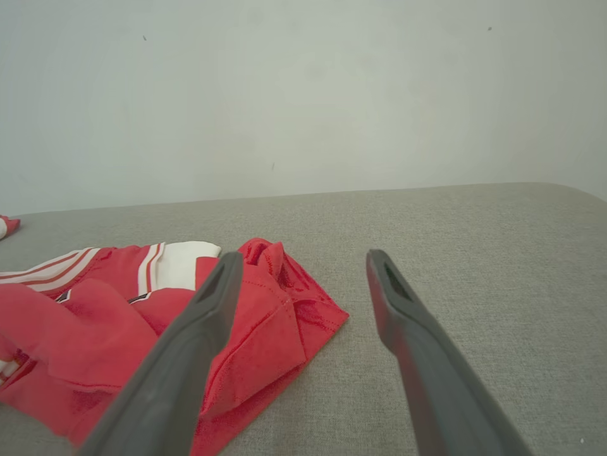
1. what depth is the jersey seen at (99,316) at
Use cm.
21.0 cm
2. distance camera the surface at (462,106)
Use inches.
21.1 in
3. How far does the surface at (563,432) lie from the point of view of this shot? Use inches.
5.9 in
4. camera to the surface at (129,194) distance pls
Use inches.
27.4 in
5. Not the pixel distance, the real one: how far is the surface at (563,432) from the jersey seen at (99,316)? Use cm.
29.3 cm
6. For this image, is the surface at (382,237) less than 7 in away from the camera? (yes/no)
no
